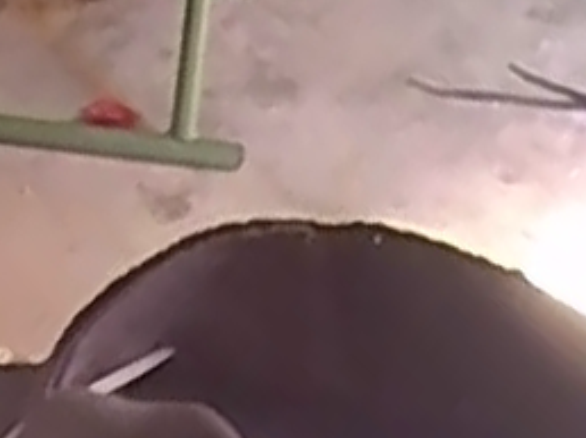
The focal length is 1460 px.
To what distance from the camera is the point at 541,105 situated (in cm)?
138.6

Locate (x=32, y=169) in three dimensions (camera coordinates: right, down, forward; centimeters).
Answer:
(-22.5, -4.3, 125.1)

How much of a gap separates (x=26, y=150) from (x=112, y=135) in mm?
79

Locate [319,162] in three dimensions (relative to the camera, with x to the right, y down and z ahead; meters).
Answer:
(0.023, -0.051, 1.316)

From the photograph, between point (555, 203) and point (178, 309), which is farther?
point (555, 203)

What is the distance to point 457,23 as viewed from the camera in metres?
1.47

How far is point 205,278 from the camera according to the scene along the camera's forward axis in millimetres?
523

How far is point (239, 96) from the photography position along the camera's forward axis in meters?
1.36

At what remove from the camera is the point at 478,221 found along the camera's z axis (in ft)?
4.20

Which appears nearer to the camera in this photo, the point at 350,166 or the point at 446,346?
the point at 446,346

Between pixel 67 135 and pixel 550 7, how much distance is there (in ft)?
1.76

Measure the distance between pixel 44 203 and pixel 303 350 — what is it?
2.341 ft

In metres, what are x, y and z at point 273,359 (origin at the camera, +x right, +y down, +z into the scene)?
(-0.007, 0.052, 0.547)

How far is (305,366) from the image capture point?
550 mm

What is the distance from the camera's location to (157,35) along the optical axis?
139.5 cm

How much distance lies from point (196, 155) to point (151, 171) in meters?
0.04

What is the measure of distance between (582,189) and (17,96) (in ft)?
1.70

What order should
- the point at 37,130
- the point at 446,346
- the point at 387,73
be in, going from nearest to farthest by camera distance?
the point at 446,346
the point at 37,130
the point at 387,73

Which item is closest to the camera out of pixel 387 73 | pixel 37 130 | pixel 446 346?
pixel 446 346

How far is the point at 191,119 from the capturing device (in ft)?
4.19

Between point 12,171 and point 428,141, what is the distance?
0.38 m

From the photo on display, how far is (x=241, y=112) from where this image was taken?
134.9 cm

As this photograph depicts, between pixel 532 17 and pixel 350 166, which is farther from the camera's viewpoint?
pixel 532 17
